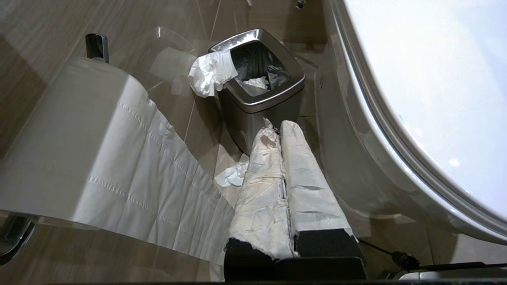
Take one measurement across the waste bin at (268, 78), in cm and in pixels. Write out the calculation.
True size ≈ 22.3 cm
Edge pixels: (220, 106), (297, 62)
Apparent size = √((297 - 220)² + (106 - 62)²) = 89 px
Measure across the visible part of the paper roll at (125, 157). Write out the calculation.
True size ≈ 10.4 cm
Edge pixels: (108, 230), (143, 88)
Apparent size = √((143 - 108)² + (230 - 88)²) = 146 px
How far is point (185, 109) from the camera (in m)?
0.55
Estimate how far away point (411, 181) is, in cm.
33.4
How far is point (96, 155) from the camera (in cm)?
14.9
